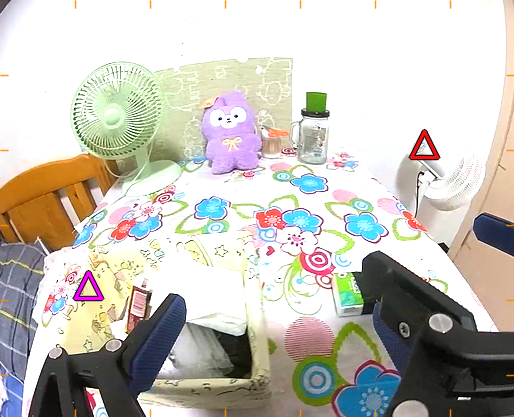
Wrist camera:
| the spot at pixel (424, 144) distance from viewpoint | 59.1 cm. |
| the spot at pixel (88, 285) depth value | 20.2 cm. |
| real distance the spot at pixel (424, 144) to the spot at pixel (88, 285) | 86.1 cm. |
